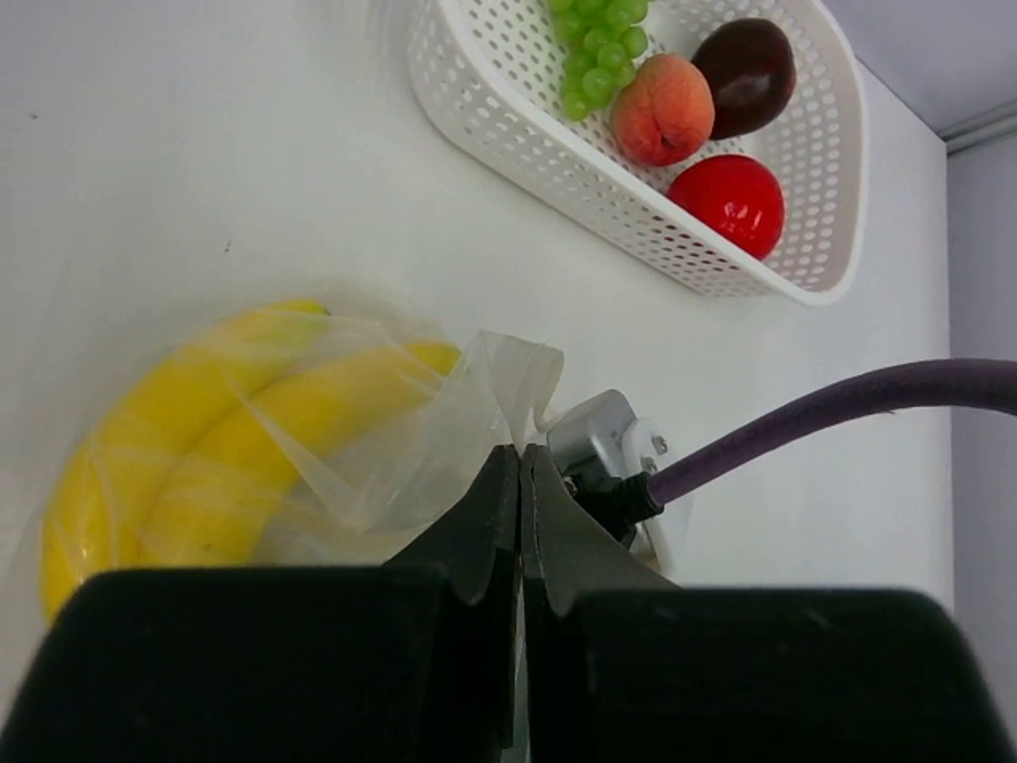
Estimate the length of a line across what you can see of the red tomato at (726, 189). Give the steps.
Real span ≈ 7.1 cm
Edges: (692, 166), (782, 227)
Apparent span = √((782 − 692)² + (227 − 166)²) = 109 px
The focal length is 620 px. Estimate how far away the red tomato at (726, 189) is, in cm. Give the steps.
Depth = focal length × real span / apparent span = 620 × 7.1 / 109 = 40.4 cm
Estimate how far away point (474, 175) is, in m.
0.367
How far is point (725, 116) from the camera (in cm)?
43.9
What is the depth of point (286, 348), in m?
0.285
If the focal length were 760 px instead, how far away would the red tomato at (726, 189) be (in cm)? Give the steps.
Depth = focal length × real span / apparent span = 760 × 7.1 / 109 = 49.5 cm
